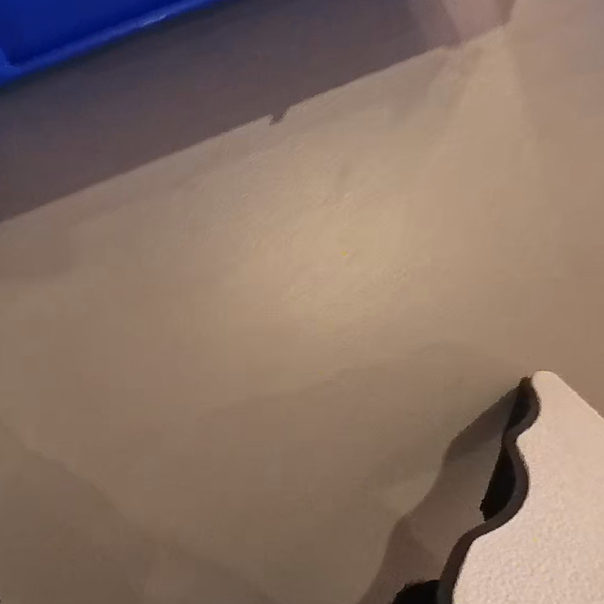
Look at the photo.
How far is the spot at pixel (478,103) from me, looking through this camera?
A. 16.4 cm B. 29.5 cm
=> A
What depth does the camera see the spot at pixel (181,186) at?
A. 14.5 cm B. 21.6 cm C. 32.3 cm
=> A
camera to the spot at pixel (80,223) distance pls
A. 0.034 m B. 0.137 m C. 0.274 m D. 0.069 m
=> B
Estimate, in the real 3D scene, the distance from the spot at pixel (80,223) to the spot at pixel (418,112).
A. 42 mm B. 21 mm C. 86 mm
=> C
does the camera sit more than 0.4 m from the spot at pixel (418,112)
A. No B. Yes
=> A
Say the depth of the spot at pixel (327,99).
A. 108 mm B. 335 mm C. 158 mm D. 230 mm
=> C
